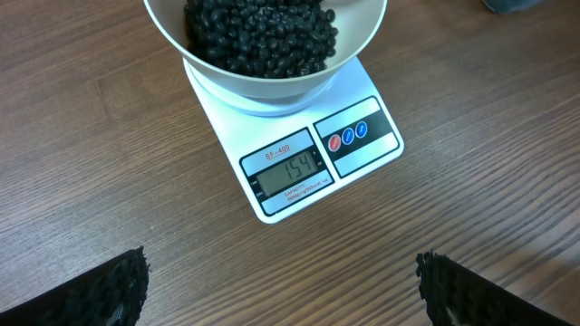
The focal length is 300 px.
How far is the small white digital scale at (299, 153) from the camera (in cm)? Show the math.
Actual span ≈ 15.0 cm
Opposite edges: (222, 145), (366, 73)
Span in the image = √((366 − 222)² + (145 − 73)²) = 161 px
Depth = focal length × actual span / span in the image = 300 × 15.0 / 161 = 28.0 cm
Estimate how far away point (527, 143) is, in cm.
30.9
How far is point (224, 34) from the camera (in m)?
0.23
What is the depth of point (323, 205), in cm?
27.0
